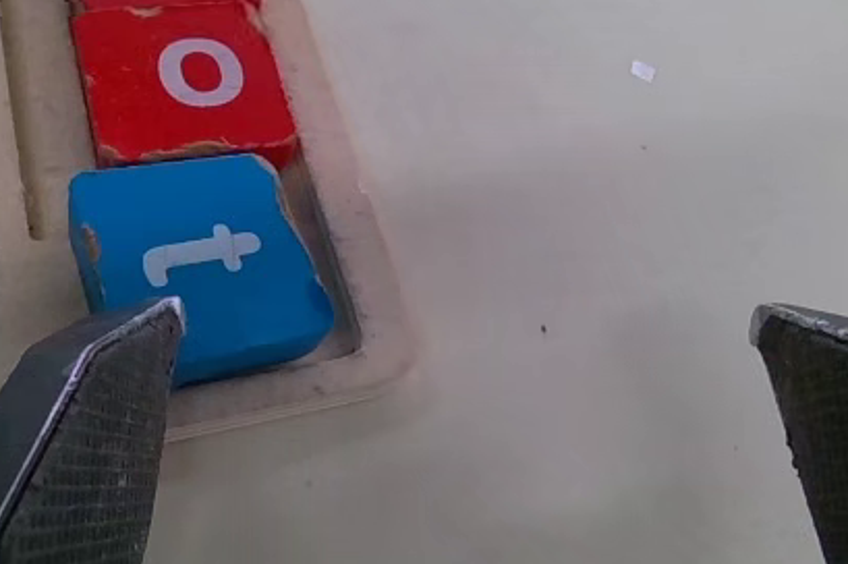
[INFO] the red letter block @ <183, 81> width (centimetres): 3.1
[INFO] distance the red letter block @ <183, 81> to the light-wood tray @ <13, 38> (centimetres): 3.0
[INFO] sensor-to-red letter block @ <183, 81> distance (centimetres): 13.0
[INFO] the light-wood tray depth (from camera) (centimetres): 13.2
